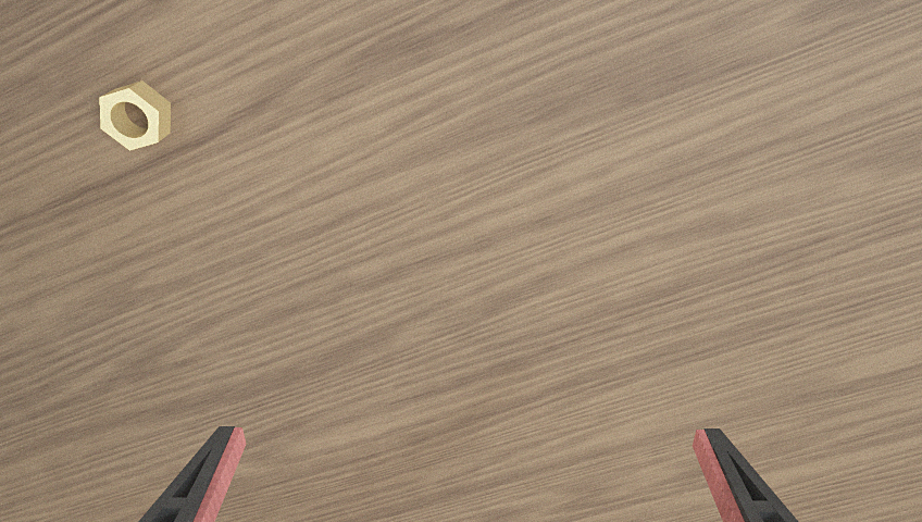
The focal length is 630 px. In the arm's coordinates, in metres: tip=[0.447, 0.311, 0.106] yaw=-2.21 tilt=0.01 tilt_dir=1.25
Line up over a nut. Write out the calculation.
Nut: pixel (124, 125)
Going straight down, the gripper lands at: (470, 284)
Gap right in the picture ≈ -0.100 m
Gap up in the picture ≈ 0.056 m
Picture right, in the arm's axes = (cos(yaw), sin(yaw)) = (cos(-2.21), sin(-2.21)) = (-0.597, -0.803)
Picture up, in the arm's axes = (-sin(yaw), cos(yaw)) = (0.803, -0.597)
Move = gap right * picture right + gap up * picture up = -0.100 * (-0.597, -0.803) + 0.056 * (0.803, -0.597) = (0.105, 0.047) m
Goal = tip + move = (0.447, 0.311) + (0.105, 0.047) = (0.552, 0.358) m
Distance to move = sqrt(0.105^2 + 0.047^2) = 0.115 m
Lined up to begin with (within 0.02 m)? 0.115 >= 0.02, so no
